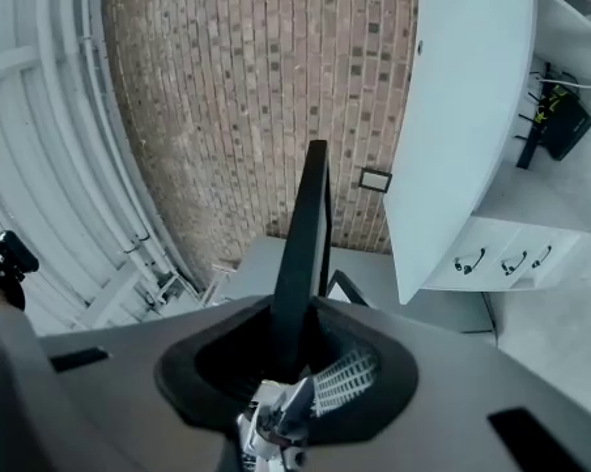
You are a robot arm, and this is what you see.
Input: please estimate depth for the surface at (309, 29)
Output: Roughly 530 mm from the viewpoint.
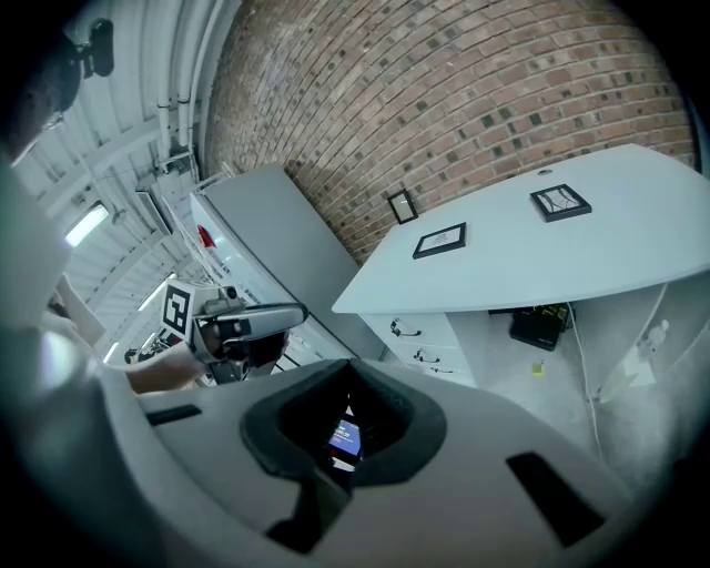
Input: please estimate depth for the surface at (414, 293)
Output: Roughly 369 mm from the viewpoint.
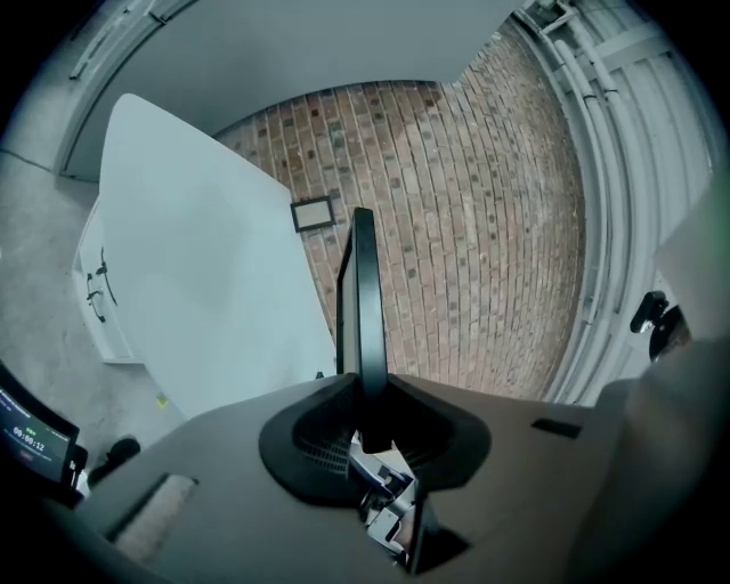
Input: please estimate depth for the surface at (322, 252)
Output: Roughly 660 mm from the viewpoint.
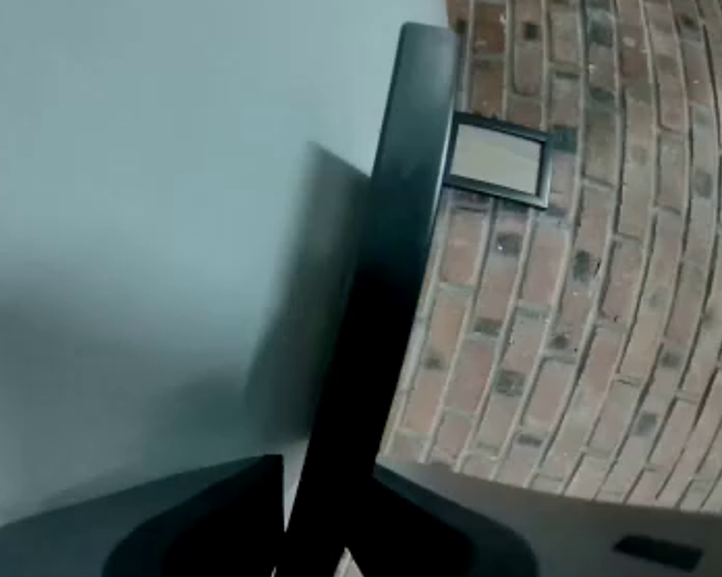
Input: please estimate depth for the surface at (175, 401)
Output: Roughly 59 mm from the viewpoint.
